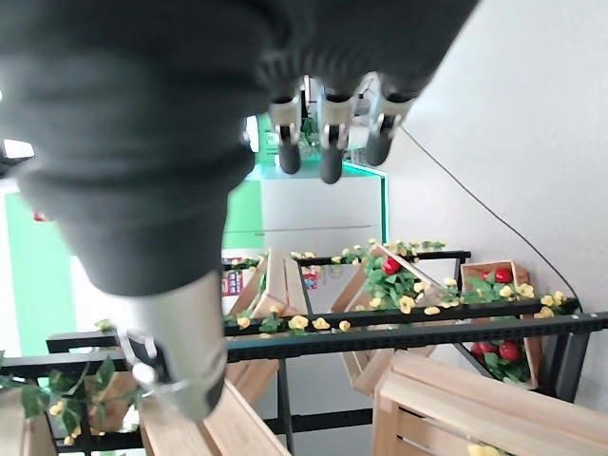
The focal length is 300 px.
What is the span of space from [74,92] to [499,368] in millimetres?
1331

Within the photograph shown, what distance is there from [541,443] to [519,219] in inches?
36.71

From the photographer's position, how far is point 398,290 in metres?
1.037

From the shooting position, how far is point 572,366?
777mm

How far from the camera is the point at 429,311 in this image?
2.853 ft

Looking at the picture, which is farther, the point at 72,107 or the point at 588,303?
the point at 588,303

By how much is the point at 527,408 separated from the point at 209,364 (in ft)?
2.149

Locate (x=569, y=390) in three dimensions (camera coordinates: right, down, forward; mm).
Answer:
(764, 409, 799)

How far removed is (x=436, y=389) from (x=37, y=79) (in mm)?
682

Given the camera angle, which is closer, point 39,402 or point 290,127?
point 290,127

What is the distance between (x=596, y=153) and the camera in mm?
847

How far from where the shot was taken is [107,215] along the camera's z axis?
6.3cm

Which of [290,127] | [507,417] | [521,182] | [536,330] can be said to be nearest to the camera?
[290,127]

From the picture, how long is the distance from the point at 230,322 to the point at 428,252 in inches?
42.00

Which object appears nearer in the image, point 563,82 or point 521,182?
point 563,82

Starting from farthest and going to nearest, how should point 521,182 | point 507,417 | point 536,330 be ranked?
point 521,182, point 536,330, point 507,417

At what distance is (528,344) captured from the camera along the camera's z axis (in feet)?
3.030

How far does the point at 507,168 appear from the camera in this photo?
1199mm

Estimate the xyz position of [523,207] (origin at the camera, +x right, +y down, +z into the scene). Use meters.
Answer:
(0.876, -0.126, 1.114)

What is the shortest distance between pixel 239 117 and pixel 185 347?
66 mm

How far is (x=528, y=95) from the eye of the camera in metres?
1.100

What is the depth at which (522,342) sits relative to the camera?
0.985m

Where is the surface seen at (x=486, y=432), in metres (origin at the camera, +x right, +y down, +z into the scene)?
(0.312, 0.303, 0.468)
